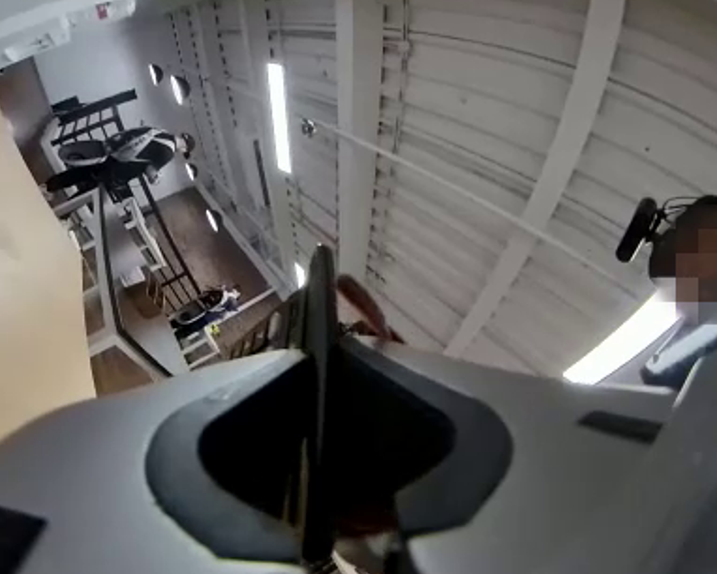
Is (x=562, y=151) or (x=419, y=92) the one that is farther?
(x=419, y=92)

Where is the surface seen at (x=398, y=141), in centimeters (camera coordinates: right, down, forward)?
(40.8, -131.2, 237.8)

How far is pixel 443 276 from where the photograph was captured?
120.13 inches

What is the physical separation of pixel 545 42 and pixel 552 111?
43.0cm

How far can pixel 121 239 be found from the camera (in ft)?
4.065

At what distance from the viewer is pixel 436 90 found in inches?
71.64

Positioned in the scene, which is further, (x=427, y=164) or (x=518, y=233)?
(x=427, y=164)

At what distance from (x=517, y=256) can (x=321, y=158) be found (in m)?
2.490

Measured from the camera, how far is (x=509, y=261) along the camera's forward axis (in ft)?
6.679

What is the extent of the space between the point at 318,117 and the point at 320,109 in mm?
106

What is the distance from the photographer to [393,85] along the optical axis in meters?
2.005

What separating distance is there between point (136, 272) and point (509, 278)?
7.931 ft

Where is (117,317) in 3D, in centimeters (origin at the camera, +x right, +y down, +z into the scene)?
(-82.3, 16.1, 80.9)

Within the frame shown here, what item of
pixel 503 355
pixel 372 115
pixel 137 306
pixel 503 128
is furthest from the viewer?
pixel 503 355

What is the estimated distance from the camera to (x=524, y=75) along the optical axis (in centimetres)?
135.4

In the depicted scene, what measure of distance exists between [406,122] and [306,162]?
1792 millimetres

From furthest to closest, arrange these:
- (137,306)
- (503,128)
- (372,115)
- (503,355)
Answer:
(503,355), (372,115), (503,128), (137,306)

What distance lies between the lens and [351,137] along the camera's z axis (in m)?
2.209

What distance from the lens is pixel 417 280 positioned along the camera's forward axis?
3393 mm

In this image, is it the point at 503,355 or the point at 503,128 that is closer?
the point at 503,128

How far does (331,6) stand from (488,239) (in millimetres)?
2605

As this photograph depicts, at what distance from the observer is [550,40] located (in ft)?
3.607

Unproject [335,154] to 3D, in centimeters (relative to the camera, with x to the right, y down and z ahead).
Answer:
(-24.7, -153.5, 305.0)
